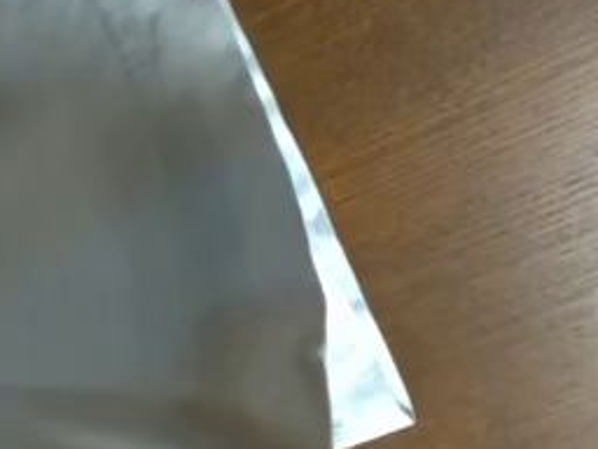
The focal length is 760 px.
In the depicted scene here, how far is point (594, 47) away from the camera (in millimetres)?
199

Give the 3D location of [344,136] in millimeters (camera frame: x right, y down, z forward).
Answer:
(13, -24, 209)

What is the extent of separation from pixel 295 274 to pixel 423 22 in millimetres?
76

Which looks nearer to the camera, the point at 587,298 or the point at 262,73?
the point at 262,73

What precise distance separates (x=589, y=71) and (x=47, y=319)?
166mm

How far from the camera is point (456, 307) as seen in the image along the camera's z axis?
0.232 meters

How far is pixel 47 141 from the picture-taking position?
20.3cm

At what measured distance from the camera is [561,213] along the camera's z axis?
0.718 ft

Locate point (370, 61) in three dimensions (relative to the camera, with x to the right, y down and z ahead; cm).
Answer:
(1.9, -4.2, 20.0)

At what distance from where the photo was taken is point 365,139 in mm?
209

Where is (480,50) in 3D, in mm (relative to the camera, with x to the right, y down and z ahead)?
(47, -45, 199)

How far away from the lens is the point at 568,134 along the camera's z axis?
209mm

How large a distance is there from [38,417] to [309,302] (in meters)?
0.091

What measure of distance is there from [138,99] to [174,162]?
1.9 centimetres

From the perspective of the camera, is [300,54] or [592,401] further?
[592,401]

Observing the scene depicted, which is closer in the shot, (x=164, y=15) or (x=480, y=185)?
(x=164, y=15)

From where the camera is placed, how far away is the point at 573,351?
0.783 feet

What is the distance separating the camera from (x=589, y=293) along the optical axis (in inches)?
9.06

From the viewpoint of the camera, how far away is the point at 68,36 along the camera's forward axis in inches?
7.62

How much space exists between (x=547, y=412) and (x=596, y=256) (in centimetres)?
5.9

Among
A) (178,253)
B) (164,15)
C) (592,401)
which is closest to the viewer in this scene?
(164,15)

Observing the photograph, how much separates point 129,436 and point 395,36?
0.138 m

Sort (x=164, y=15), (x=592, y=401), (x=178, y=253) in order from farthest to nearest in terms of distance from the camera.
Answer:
(x=592, y=401), (x=178, y=253), (x=164, y=15)
